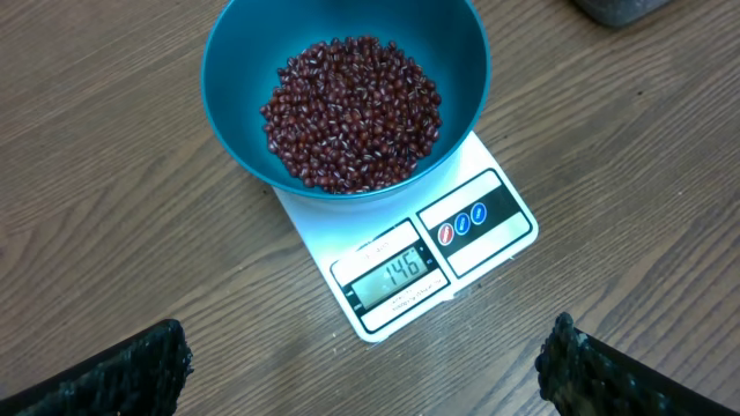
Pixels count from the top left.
[request] To line the tool tip up with the blue bowl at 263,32, do you move up or down in the image? Reply in plain English.
[reply] In the camera picture, the jaws need to travel toward the blue bowl by going up.
[request] How far does the hand have to reach forward to get level with the display at 405,267? Reply in plain English.
[reply] Along where the gripper points, the separation between its tips and the display at 405,267 is 15.0 centimeters.
[request] Camera distance of the blue bowl? Reply in plain English.
[reply] Seen from the camera, the blue bowl lies at a depth of 25.4 centimeters.
[request] In this picture, the blue bowl is left of the gripper or right? Reply in plain English.
[reply] Relative to the gripper, the blue bowl is on the left.
[request] How far to the side of the end effector does the display at 405,267 lie? Reply in plain English.
[reply] The side offset from the fingertips to the display at 405,267 works out to 2.4 centimeters to the right.
